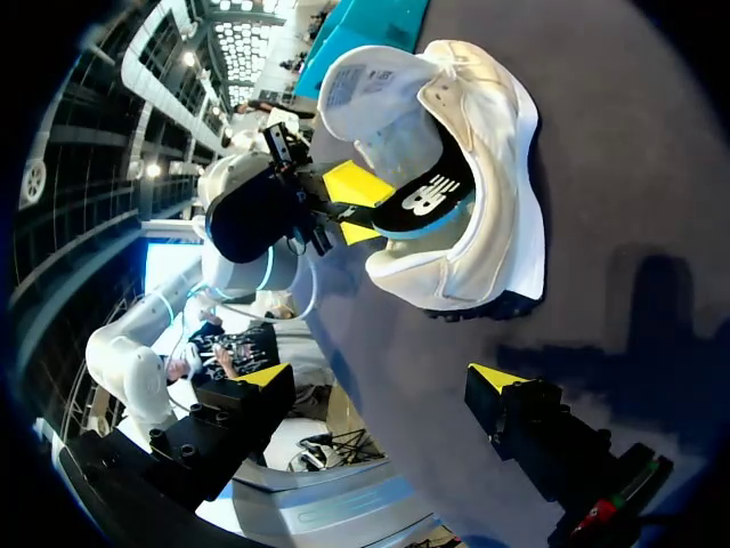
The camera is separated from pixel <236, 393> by 0.064 m.
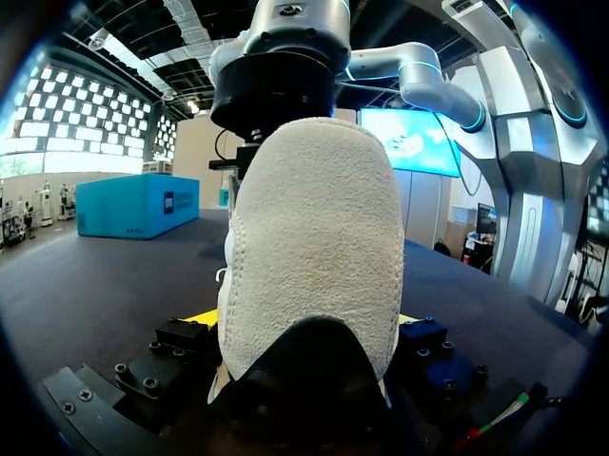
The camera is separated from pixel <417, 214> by 2.335 m.
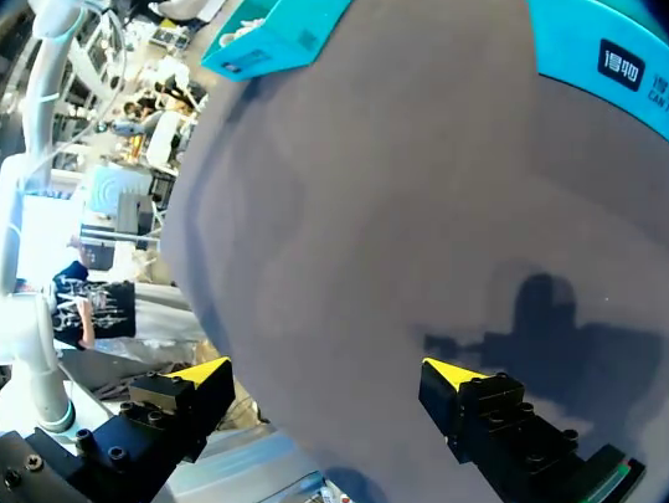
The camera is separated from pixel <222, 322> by 0.497 m.
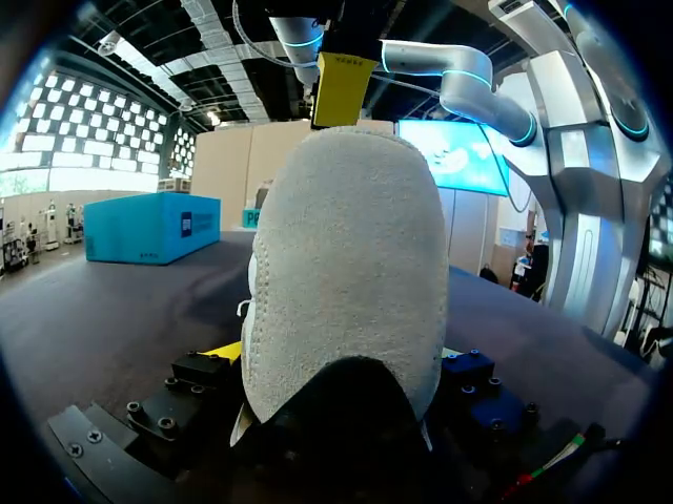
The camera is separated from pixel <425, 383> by 0.055 m.
